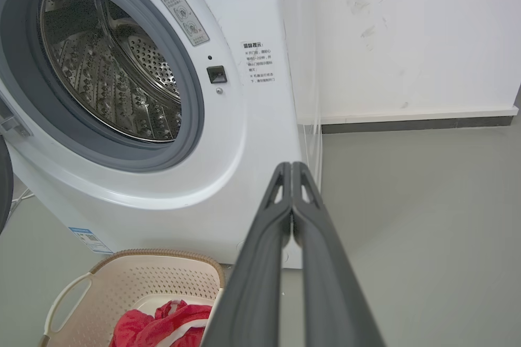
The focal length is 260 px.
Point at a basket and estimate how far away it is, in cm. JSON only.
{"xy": [126, 278], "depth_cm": 56.9}
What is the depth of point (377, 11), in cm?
75.9
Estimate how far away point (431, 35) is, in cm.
77.1
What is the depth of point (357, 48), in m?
0.835
